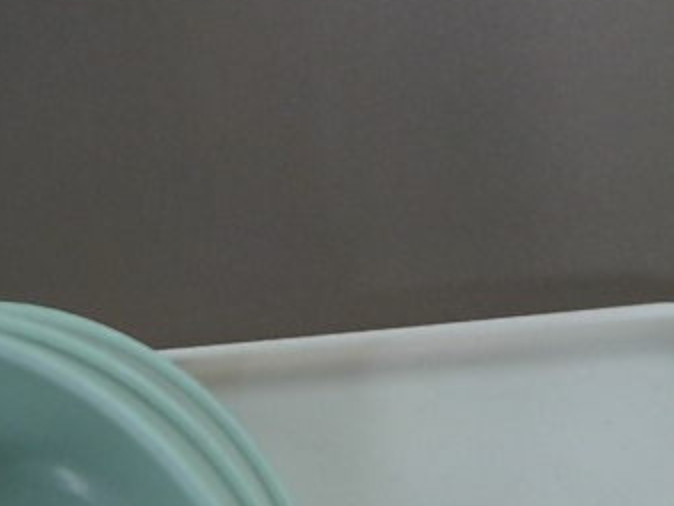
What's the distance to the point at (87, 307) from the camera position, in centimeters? Around 23.1 cm
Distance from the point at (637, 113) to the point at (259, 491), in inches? Around 5.0 in
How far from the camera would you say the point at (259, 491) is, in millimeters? Around 217 mm
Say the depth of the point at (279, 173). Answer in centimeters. Around 23.0 cm
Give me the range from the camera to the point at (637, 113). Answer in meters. Around 0.227 m
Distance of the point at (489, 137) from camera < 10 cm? No
